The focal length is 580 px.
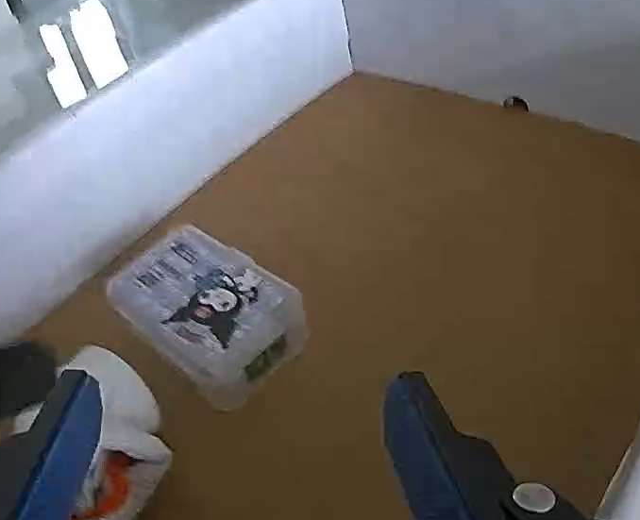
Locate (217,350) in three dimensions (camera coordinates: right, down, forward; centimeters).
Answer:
(-4.0, 3.6, 22.4)

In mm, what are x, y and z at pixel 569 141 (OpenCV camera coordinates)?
(156, -71, 332)

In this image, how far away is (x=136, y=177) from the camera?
1.113 feet

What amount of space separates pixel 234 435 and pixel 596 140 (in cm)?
27.2

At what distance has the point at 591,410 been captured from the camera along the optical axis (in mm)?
211

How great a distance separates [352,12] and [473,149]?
14.4 centimetres

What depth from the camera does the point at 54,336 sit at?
0.956 feet

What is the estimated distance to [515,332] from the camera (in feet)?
0.805

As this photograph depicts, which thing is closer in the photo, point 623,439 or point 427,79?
point 623,439

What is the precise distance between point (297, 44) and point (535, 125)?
169mm

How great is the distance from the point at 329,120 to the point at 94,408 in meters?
0.317

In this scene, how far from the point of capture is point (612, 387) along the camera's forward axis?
8.48 inches

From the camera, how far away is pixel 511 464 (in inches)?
8.01

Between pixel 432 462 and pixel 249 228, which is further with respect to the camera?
pixel 249 228

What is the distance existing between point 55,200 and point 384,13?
0.258 metres

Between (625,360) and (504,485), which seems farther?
(625,360)

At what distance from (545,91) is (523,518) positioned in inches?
13.04

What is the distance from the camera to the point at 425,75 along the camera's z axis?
40.0 centimetres

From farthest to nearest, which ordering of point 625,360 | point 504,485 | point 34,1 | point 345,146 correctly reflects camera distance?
point 34,1
point 345,146
point 625,360
point 504,485

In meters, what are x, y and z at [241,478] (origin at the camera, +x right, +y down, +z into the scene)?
(-0.029, 0.087, 0.218)

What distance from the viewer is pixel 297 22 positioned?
370mm

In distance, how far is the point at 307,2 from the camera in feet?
1.204

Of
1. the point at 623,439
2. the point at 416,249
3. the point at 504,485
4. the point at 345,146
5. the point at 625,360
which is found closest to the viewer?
the point at 504,485
